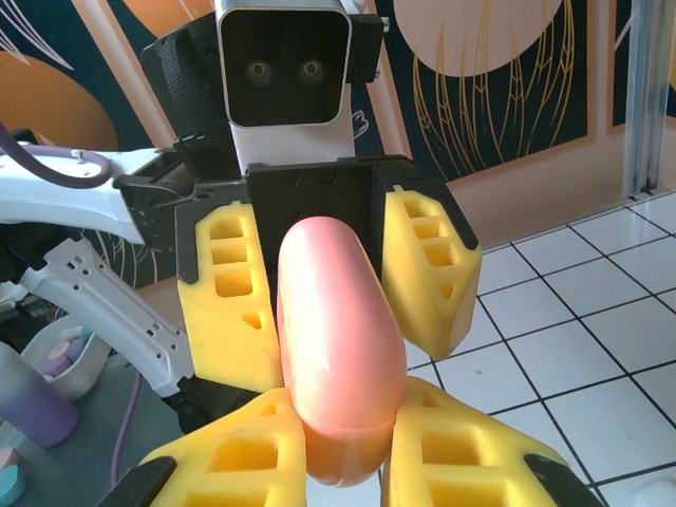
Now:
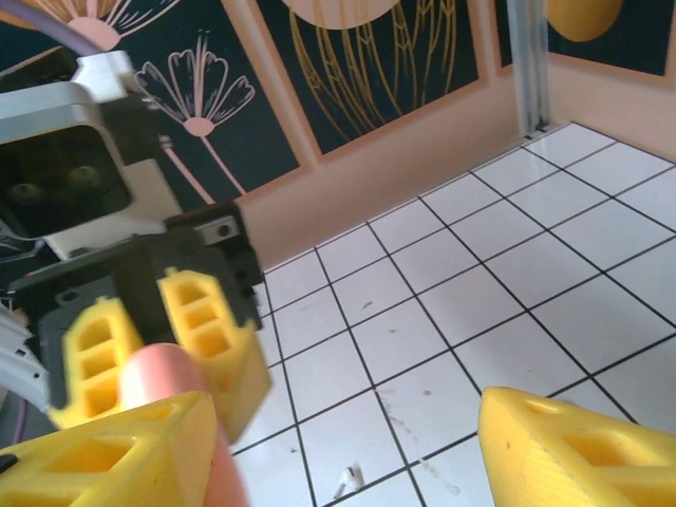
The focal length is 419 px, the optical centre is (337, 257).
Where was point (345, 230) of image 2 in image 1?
hidden
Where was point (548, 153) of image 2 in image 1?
[654, 217]
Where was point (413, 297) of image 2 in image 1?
[502, 341]
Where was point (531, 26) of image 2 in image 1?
[651, 89]
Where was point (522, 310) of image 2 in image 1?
[622, 373]
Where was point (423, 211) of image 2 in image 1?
[515, 258]
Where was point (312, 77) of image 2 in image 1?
[423, 118]
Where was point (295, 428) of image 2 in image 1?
hidden
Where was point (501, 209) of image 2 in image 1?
[600, 267]
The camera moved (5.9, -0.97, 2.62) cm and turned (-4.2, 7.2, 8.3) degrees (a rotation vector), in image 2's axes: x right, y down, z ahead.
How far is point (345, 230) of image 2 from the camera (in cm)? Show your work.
Same point in image 1: hidden, so can't triangulate
Estimated depth: about 73.3 cm
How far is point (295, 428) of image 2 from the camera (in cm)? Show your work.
Same point in image 1: hidden, so can't triangulate
Estimated depth: about 48.2 cm
